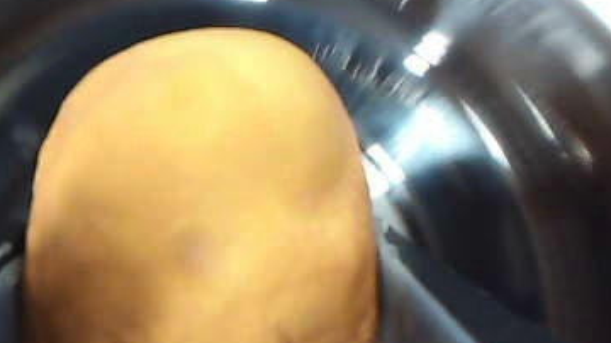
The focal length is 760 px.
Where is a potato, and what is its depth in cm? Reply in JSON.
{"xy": [202, 233], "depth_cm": 9.7}
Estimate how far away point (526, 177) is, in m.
0.197
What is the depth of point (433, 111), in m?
0.210
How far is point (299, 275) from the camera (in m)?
0.099
